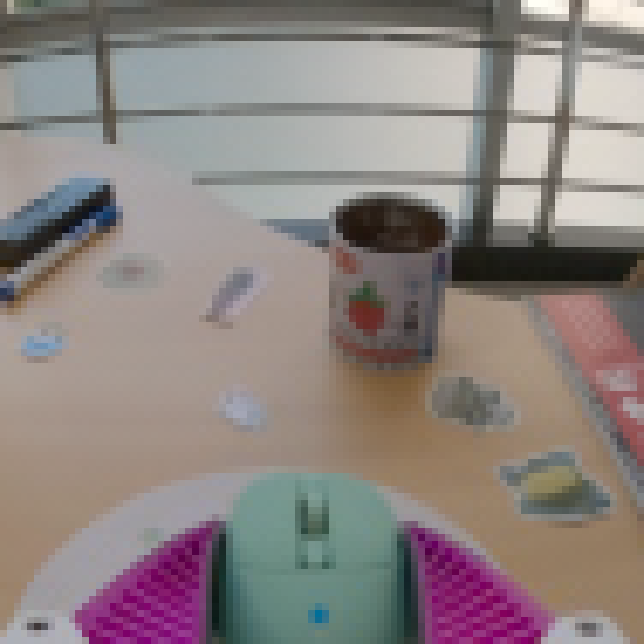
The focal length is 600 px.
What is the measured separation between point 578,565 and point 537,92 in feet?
5.386

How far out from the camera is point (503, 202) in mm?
1809

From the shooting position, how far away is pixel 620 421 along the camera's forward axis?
0.323 meters

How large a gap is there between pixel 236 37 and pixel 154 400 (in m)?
1.402

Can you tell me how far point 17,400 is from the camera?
0.338 m

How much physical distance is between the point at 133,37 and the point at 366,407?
1.472 meters

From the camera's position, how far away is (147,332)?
0.394 metres

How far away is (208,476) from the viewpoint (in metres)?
0.301

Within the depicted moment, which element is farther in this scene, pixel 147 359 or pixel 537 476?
pixel 147 359

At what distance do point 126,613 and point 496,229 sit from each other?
1881 mm

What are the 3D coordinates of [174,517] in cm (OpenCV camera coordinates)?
(-7.1, 9.5, 27.5)

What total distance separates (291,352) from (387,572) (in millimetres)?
256

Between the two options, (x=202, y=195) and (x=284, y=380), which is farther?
(x=202, y=195)

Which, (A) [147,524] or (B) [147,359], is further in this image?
(B) [147,359]

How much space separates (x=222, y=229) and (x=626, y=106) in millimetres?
1616

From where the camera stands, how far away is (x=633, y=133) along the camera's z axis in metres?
1.629

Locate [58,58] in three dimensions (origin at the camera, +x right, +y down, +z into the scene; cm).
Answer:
(-76.8, -76.8, 150.9)

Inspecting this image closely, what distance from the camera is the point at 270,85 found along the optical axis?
1583 millimetres

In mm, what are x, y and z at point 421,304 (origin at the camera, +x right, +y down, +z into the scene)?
(57, -10, 340)

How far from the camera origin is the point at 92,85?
1.551m

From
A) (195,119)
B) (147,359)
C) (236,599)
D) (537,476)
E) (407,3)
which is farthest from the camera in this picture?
(195,119)

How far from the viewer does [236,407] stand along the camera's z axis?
34.1 centimetres

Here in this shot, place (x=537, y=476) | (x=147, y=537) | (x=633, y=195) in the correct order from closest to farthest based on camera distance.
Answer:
(x=147, y=537)
(x=537, y=476)
(x=633, y=195)
